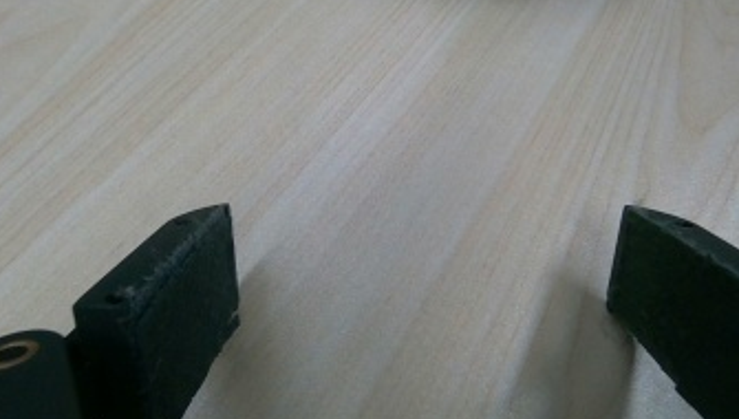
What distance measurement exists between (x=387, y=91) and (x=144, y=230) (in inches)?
2.77

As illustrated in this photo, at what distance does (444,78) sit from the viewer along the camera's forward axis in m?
0.132

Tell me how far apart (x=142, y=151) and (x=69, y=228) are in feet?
0.081

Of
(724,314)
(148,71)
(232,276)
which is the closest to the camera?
(724,314)

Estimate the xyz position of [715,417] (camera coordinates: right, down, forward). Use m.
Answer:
(0.046, 0.028, 0.063)

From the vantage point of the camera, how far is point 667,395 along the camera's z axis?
0.303 feet

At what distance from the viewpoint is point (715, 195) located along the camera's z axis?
0.113 meters

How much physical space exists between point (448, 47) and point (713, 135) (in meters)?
0.074

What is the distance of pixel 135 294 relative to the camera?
0.062 metres

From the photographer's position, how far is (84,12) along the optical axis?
0.479 ft

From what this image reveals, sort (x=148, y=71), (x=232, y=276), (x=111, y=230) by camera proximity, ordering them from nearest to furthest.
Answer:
(x=232, y=276), (x=111, y=230), (x=148, y=71)

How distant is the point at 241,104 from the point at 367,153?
37 millimetres

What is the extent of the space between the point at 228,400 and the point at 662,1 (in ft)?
0.544

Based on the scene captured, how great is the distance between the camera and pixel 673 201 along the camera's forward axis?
0.112 metres

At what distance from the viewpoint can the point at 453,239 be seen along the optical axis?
10.9 cm

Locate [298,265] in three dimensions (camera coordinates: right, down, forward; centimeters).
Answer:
(-1.6, 1.2, 10.7)

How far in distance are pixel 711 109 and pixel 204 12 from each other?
148 millimetres

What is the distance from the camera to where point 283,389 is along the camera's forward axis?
0.311 ft

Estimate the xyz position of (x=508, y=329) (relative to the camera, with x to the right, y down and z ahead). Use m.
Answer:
(0.029, 0.025, 0.099)

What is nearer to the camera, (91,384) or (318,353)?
(91,384)

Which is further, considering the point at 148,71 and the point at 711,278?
the point at 148,71

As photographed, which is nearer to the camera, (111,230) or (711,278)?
(711,278)

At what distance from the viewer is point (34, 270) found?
0.352 ft
